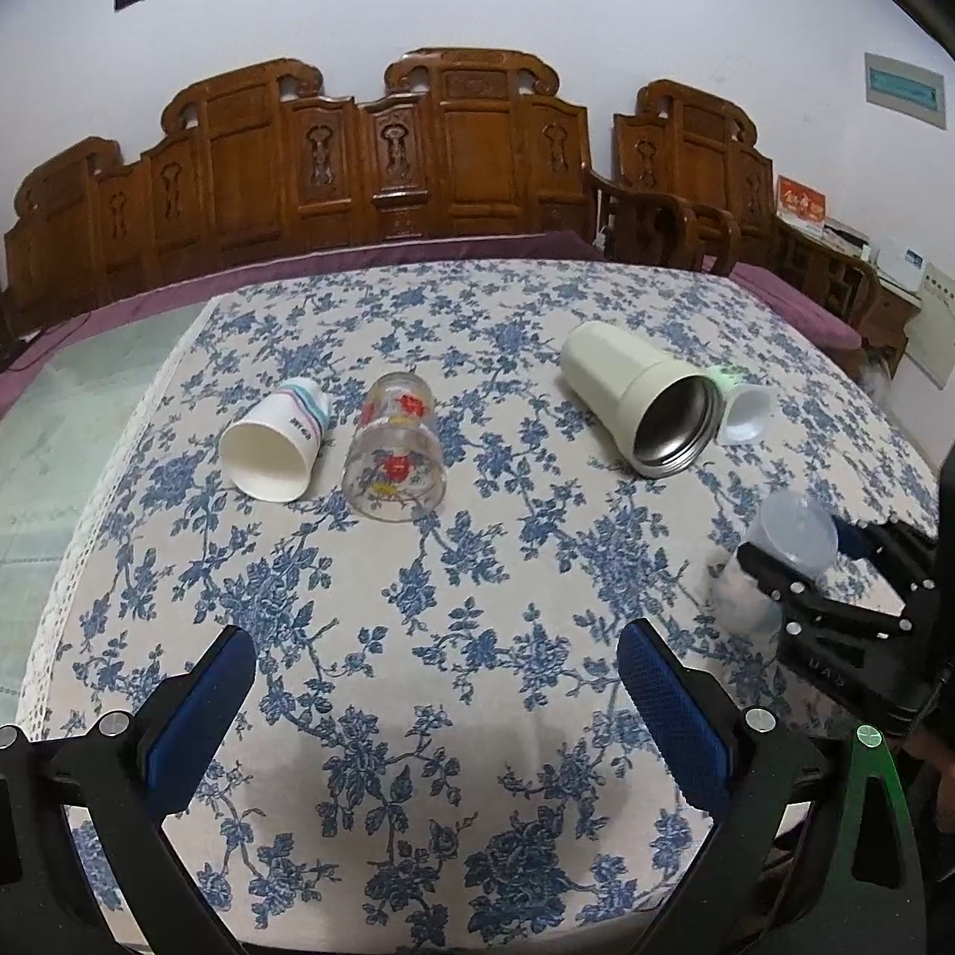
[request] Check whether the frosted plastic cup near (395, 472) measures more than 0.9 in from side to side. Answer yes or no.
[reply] yes
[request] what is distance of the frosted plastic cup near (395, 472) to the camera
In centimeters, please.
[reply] roughly 31.0 cm
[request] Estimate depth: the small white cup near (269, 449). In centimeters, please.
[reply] roughly 29.2 cm
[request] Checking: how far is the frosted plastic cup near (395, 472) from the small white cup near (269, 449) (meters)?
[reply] roughly 0.089 m
